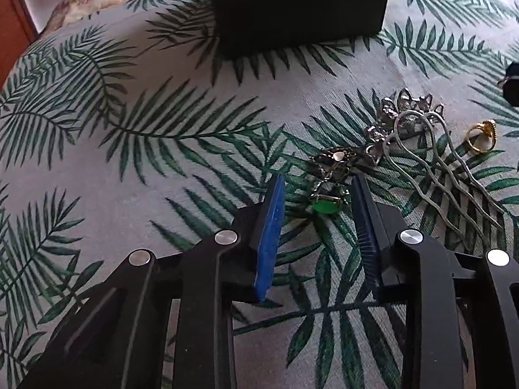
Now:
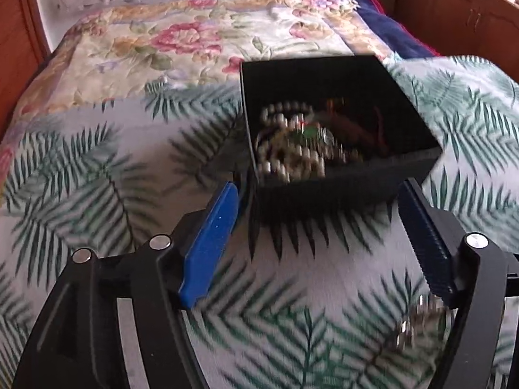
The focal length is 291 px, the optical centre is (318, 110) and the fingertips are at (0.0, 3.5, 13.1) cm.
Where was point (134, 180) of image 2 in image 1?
[113, 53]
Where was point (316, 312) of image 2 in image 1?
[275, 126]
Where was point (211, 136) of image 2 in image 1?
[185, 10]
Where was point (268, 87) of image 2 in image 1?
out of view
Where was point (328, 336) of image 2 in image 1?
[288, 150]
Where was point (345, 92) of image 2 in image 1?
out of view
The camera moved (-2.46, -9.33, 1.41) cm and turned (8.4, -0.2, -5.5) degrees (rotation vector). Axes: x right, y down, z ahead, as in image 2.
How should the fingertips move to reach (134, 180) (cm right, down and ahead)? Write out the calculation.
In image 1: (113, 53)
Lens distortion: too large to triangulate
Depth by eye ~ 19.8 cm
Right of the camera ~ -15.0 cm
Down from the camera ~ 5.7 cm
Offset = (right, down, depth) - fingertips = (-15.0, 5.7, 19.8) - (0.0, 3.5, 13.1) = (-15.0, 2.2, 6.7) cm
Between the fingers? no
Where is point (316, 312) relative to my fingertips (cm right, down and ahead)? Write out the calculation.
In image 1: (275, 126)
Lens distortion: too large to triangulate
Depth by eye ~ 14.7 cm
Right of the camera ~ -0.1 cm
Down from the camera ~ 12.4 cm
Offset = (right, down, depth) - fingertips = (-0.1, 12.4, 14.7) - (0.0, 3.5, 13.1) = (-0.1, 8.9, 1.6) cm
Between the fingers? no
